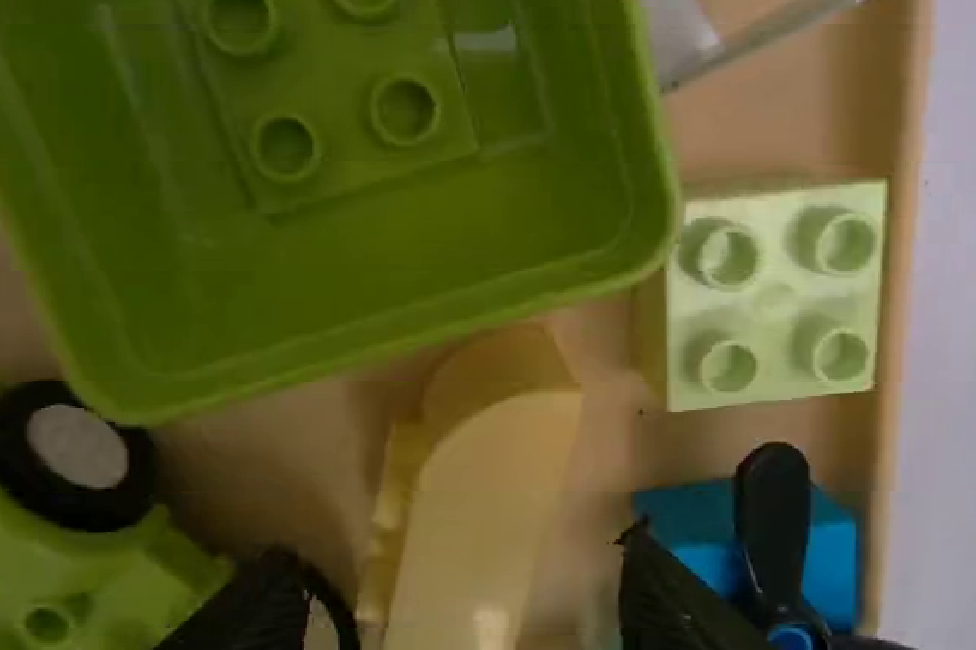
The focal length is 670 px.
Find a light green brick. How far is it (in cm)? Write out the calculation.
Pixel: (777, 292)
Opposite edges: (665, 307), (880, 284)
Apparent size = sqrt((880 - 665)^2 + (307 - 284)^2) = 216 px
Actual size ≈ 3.2 cm
Distance from the camera = focal length * actual size / apparent size = 670 * 3.2 / 216 = 9.9 cm
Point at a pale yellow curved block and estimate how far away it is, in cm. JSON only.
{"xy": [482, 534], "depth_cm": 9.2}
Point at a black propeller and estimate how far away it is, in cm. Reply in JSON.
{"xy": [777, 566], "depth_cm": 10.2}
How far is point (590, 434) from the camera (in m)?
0.123
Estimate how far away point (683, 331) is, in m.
0.097
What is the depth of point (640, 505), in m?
0.123
